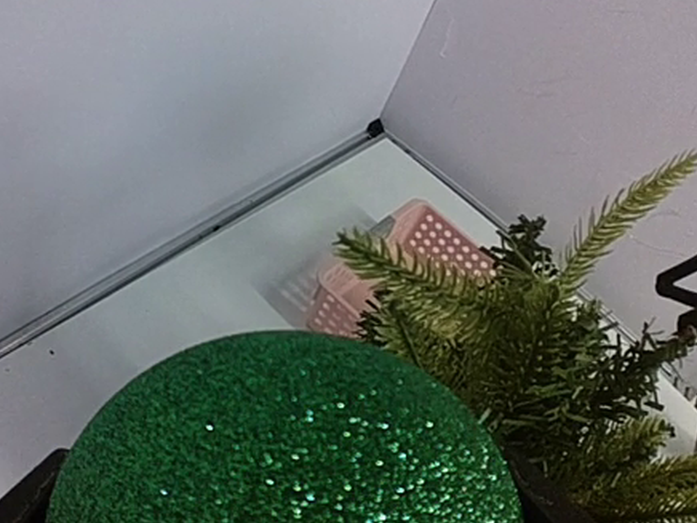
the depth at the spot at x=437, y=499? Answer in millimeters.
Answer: 68 millimeters
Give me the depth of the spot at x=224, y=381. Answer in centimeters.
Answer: 7.2 centimeters
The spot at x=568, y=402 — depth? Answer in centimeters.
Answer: 16.3 centimeters
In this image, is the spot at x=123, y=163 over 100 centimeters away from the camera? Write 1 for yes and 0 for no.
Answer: 0
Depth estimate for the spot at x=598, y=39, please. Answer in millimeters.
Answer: 644 millimeters
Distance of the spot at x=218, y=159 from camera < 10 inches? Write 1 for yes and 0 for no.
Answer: 0
